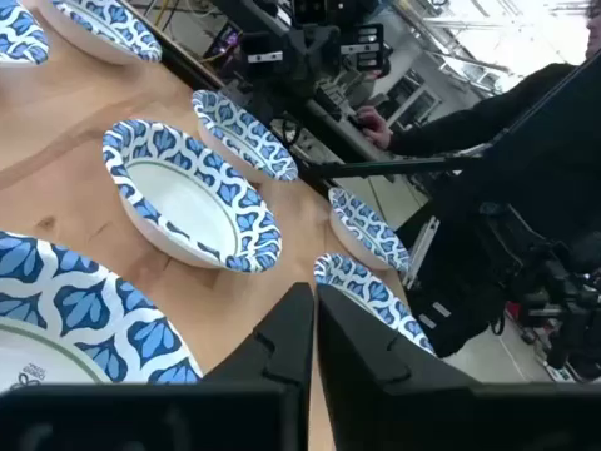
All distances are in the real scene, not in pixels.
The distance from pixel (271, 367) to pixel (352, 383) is 0.017 m.
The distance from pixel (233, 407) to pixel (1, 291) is 0.204 m.
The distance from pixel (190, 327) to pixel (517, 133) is 0.657 m.
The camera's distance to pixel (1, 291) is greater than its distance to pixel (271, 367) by 0.123 m.
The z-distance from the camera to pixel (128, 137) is 0.324 m.
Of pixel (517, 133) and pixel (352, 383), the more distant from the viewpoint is pixel (517, 133).
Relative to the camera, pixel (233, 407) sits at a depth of 0.034 m.
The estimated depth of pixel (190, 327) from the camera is 0.267 m.
